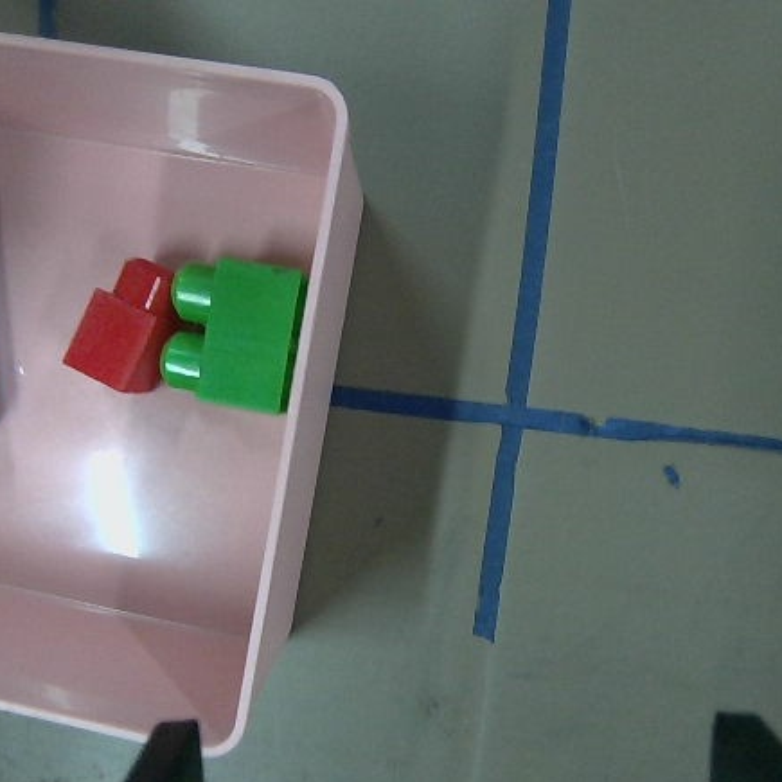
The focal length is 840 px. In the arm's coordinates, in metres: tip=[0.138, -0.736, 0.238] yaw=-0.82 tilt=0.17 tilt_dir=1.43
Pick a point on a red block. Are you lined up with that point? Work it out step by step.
Red block: at (124, 331)
Spot straight below the gripper: (475, 571)
Offset right in the picture ≈ -0.150 m
Offset up in the picture ≈ 0.112 m
Picture right, in the arm's axes = (cos(yaw), sin(yaw)) = (cos(-0.82), sin(-0.82)) = (0.682, -0.731)
Picture up, in the arm's axes = (-sin(yaw), cos(yaw)) = (0.731, 0.682)
Move = offset right × picture right + offset up × picture up = -0.150 × (0.682, -0.731) + 0.112 × (0.731, 0.682) = (-0.020, 0.186) m
New position = tip + move = (0.138, -0.736) + (-0.020, 0.186) = (0.118, -0.550) m
Length of the move = √((-0.020)² + 0.186²) = 0.187 m
Lined up (within 0.02 m)? 0.187 ≥ 0.02, so no
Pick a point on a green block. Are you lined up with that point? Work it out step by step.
Green block: at (236, 364)
Spot straight below the gripper: (475, 571)
Offset right in the picture ≈ -0.098 m
Offset up in the picture ≈ 0.096 m
Picture right, in the arm's axes = (cos(yaw), sin(yaw)) = (cos(-0.82), sin(-0.82)) = (0.682, -0.731)
Picture up, in the arm's axes = (-sin(yaw), cos(yaw)) = (0.731, 0.682)
Move = offset right × picture right + offset up × picture up = -0.098 × (0.682, -0.731) + 0.096 × (0.731, 0.682) = (0.003, 0.137) m
New position = tip + move = (0.138, -0.736) + (0.003, 0.137) = (0.141, -0.599) m
Length of the move = √(0.003² + 0.137²) = 0.137 m
Lined up (within 0.02 m)? 0.137 ≥ 0.02, so no
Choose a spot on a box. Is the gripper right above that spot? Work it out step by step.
Box: at (85, 565)
Spot straight below the gripper: (475, 571)
Offset right in the picture ≈ -0.188 m
Offset up in the picture ≈ 0.005 m
Picture right, in the arm's axes = (cos(yaw), sin(yaw)) = (cos(-0.82), sin(-0.82)) = (0.682, -0.731)
Picture up, in the arm's axes = (-sin(yaw), cos(yaw)) = (0.731, 0.682)
Move = offset right × picture right + offset up × picture up = -0.188 × (0.682, -0.731) + 0.005 × (0.731, 0.682) = (-0.125, 0.141) m
New position = tip + move = (0.138, -0.736) + (-0.125, 0.141) = (0.013, -0.595) m
Length of the move = √((-0.125)² + 0.141²) = 0.188 m
Lined up (within 0.02 m)? 0.188 ≥ 0.02, so no
